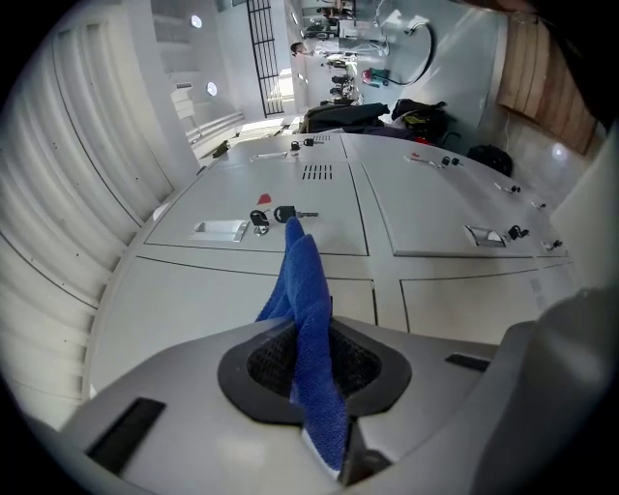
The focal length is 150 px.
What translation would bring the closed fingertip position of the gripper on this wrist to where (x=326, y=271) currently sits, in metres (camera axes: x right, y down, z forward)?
(0.010, -0.025, 0.045)

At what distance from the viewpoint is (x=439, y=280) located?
13.2cm

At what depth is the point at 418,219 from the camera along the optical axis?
0.616ft

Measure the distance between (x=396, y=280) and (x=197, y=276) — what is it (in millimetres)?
236

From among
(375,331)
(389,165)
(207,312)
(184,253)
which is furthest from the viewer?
(389,165)

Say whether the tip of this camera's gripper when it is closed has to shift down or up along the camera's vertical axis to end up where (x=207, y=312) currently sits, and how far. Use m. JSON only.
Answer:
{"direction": "down", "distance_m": 0.020}

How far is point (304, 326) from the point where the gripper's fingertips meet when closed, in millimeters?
24

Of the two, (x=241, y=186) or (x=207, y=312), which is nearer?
(x=207, y=312)

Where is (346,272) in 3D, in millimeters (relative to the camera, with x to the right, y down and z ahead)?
(40, 29, 152)

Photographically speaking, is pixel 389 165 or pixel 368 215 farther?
pixel 389 165

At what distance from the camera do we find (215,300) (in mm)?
140

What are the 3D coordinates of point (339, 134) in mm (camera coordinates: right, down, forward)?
(120, -437, 492)

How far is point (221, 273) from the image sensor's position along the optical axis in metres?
0.161

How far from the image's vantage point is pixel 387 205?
21.0cm

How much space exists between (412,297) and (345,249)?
89 mm

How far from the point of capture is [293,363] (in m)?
0.082

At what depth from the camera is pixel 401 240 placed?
0.167 m

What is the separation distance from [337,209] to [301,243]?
0.126 metres

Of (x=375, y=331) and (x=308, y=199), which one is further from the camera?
(x=308, y=199)

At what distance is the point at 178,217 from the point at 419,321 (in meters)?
0.422

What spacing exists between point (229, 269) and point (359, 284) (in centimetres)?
15.0

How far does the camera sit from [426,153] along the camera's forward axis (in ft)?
1.266

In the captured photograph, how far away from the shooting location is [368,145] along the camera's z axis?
1.325 ft

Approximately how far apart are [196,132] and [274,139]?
4742mm

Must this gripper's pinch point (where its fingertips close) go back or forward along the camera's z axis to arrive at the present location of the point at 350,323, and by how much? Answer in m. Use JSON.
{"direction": "back", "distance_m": 0.023}

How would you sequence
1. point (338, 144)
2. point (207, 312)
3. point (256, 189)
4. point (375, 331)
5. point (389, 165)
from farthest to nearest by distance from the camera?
point (338, 144), point (389, 165), point (256, 189), point (207, 312), point (375, 331)

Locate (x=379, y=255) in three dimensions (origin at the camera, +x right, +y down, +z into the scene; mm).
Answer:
(82, 13, 161)
